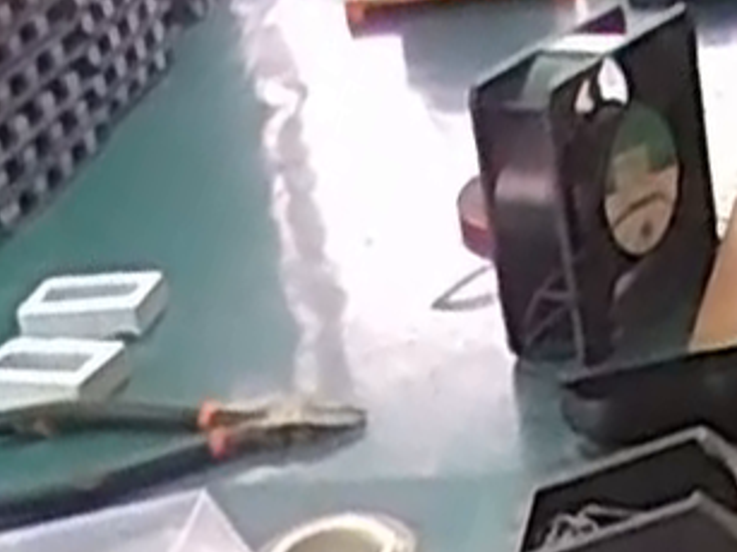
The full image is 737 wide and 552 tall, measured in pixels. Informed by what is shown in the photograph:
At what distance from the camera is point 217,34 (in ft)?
4.82

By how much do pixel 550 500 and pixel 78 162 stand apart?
589mm

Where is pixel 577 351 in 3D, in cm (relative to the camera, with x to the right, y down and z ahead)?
(8.5, 3.1, 74.3)

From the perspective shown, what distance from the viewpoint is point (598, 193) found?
73.0 cm

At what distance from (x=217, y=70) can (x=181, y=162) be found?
215 mm

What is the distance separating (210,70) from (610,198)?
2.343ft

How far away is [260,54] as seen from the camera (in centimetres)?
167.4

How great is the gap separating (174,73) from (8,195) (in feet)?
0.97

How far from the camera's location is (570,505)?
60.0cm

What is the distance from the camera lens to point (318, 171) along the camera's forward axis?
181.5 centimetres

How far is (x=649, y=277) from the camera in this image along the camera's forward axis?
0.77 meters

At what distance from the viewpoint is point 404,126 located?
4.830 ft

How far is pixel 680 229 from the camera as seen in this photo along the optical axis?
30.64 inches

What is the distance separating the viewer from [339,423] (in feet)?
2.38

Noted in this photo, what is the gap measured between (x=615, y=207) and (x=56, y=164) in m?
0.46

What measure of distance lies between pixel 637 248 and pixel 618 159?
4.2cm

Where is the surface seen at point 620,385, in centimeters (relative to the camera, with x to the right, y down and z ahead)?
(9.0, 3.9, 65.4)

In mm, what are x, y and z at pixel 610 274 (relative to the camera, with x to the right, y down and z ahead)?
(100, 0, 753)
